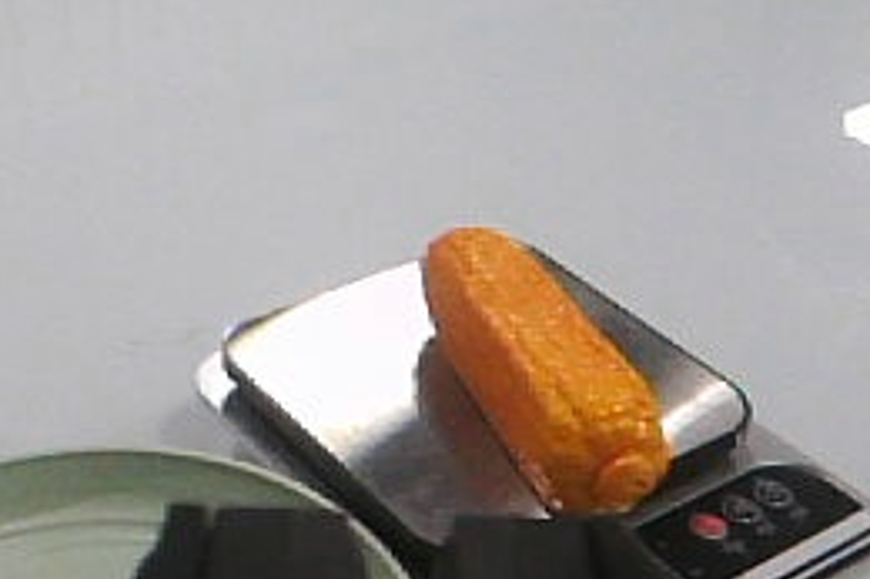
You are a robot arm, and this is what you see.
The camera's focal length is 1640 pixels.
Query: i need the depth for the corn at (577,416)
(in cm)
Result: 47 cm, roughly.
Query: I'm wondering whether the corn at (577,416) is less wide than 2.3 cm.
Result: No
